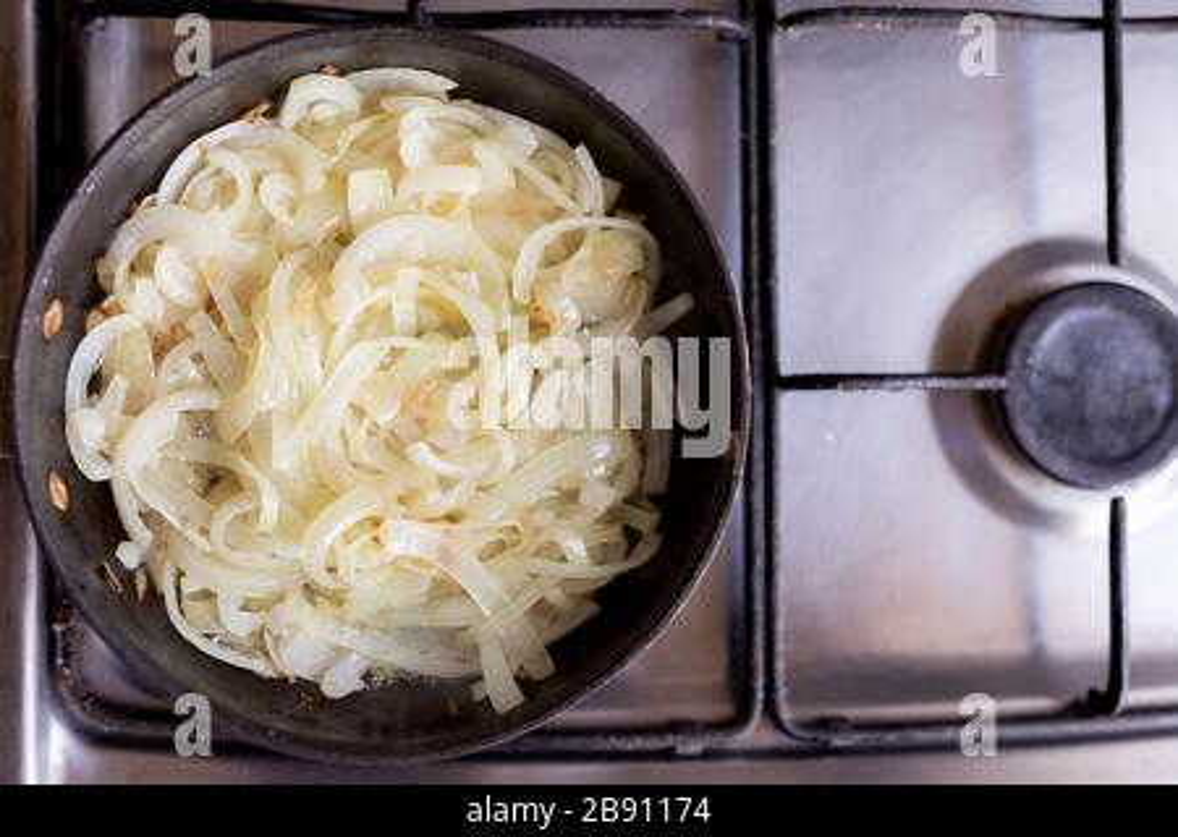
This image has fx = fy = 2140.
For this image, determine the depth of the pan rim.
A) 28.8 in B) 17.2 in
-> A)
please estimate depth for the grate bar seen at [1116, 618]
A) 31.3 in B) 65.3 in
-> A)
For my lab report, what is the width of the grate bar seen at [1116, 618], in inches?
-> 0.3 in
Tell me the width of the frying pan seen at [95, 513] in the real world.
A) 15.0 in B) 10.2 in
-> B)
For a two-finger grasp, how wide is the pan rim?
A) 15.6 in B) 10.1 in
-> B)
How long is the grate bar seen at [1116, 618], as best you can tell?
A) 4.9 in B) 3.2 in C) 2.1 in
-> B)
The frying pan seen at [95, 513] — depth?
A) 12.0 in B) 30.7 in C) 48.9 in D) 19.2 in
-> B)
